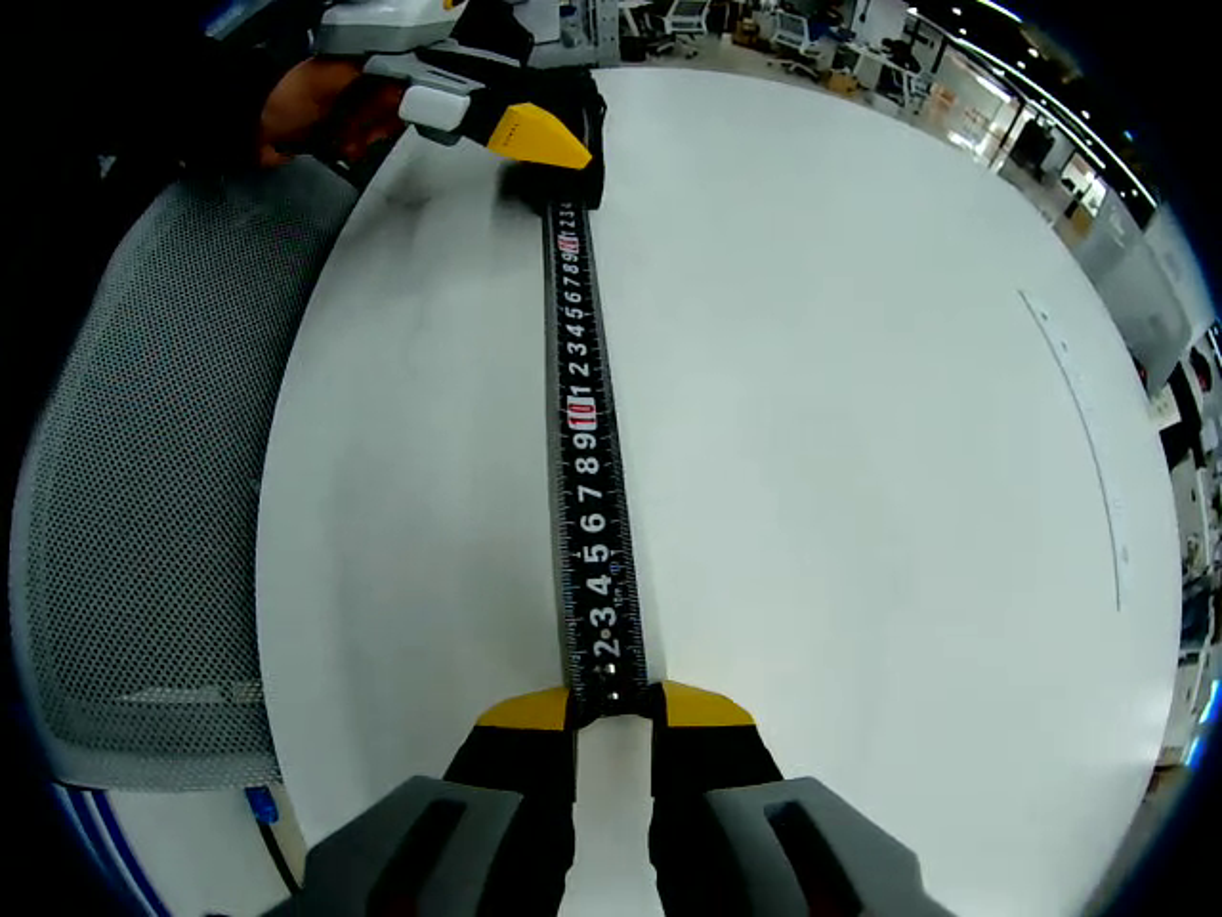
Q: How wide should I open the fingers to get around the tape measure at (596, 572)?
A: Roughly 2.3 cm.
